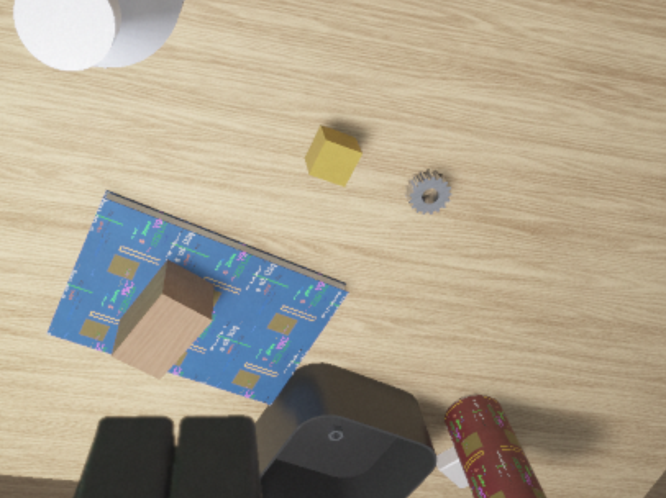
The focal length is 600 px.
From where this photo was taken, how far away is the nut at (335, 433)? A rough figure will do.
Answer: About 58 cm from the camera.
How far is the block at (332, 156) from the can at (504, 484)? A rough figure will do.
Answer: roughly 30 cm
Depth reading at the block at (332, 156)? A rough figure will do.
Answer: Maybe 40 cm.
